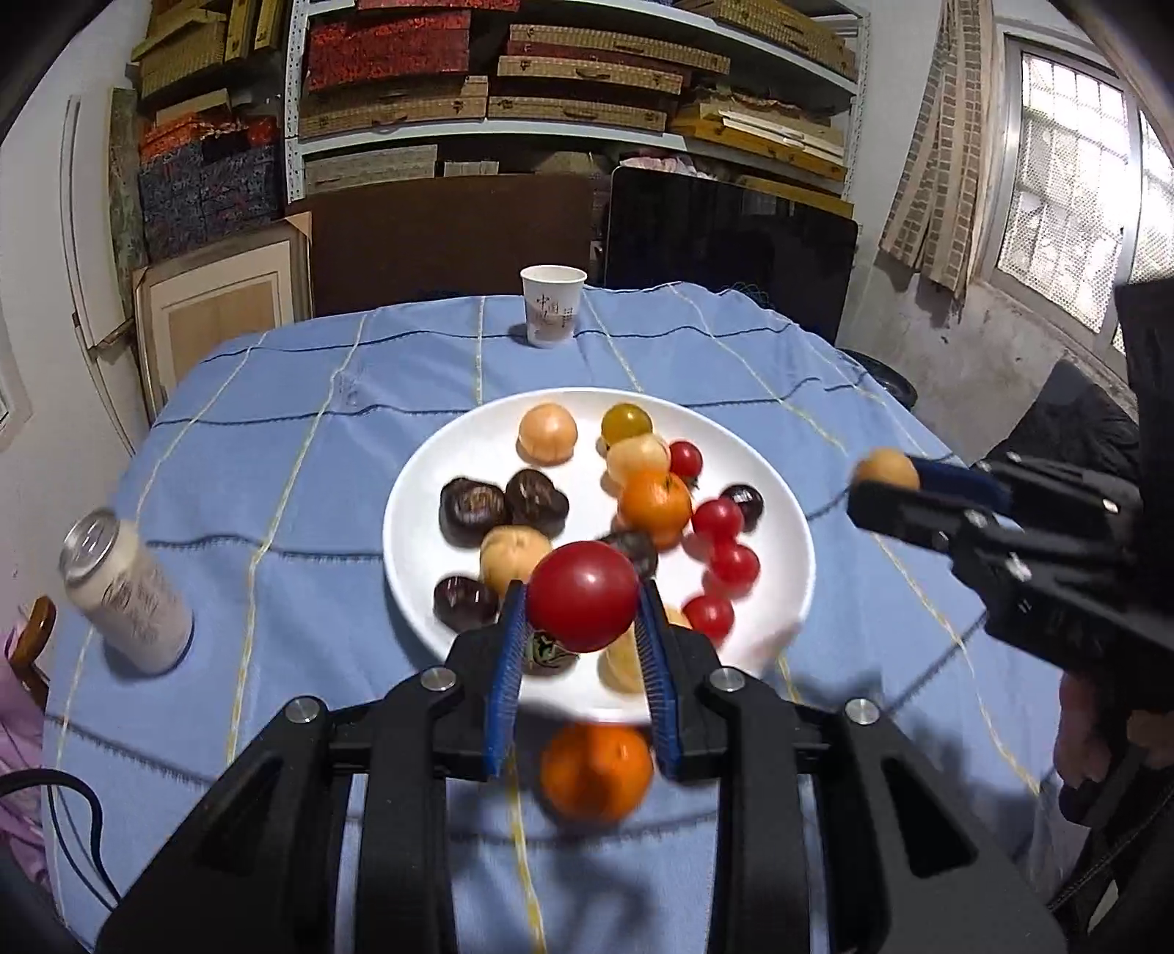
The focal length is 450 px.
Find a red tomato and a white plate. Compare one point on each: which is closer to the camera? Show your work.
Red tomato: at (585, 588), depth: about 10.8 cm
White plate: at (475, 445), depth: about 31.1 cm
Depths: 10.8 < 31.1
Closer to the camera: red tomato
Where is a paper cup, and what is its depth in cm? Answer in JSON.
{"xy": [552, 289], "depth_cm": 44.2}
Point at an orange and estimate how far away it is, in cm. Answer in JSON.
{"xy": [596, 770], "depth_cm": 14.9}
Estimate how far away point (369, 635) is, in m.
0.219
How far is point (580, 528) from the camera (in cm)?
28.6
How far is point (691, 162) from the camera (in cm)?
117.7
